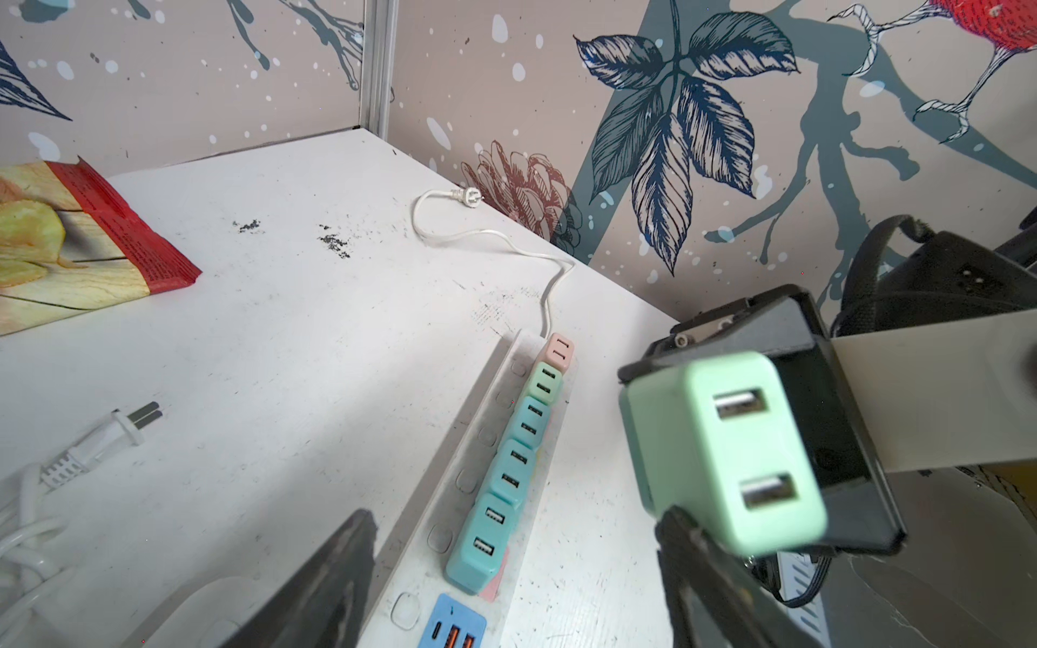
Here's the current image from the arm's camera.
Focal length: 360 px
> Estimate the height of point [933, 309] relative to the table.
~26.6 cm
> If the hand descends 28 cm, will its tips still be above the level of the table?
no
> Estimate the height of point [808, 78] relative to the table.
~33.2 cm
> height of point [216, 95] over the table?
~5.4 cm
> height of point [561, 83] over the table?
~20.8 cm
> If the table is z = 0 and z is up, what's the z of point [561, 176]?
~8.7 cm
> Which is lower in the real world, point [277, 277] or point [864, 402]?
point [277, 277]
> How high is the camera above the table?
~30.7 cm
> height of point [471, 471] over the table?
~3.0 cm
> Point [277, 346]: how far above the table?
~0.0 cm
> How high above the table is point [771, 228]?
~17.3 cm
